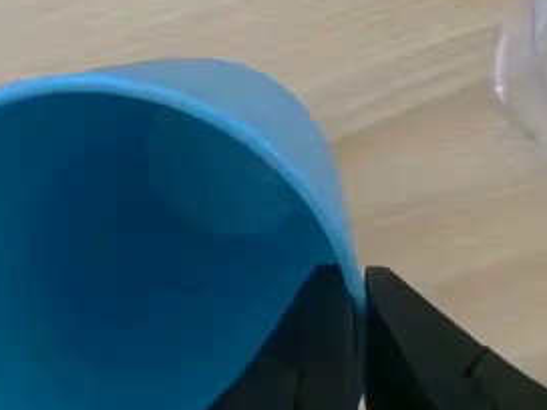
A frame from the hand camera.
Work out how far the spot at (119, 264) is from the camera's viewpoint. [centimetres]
16.4cm
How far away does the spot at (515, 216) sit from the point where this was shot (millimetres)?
236mm
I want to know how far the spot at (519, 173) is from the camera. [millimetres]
235mm
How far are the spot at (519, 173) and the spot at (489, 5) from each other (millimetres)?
64mm
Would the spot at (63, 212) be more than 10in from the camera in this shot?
No
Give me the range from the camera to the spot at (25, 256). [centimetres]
13.8cm
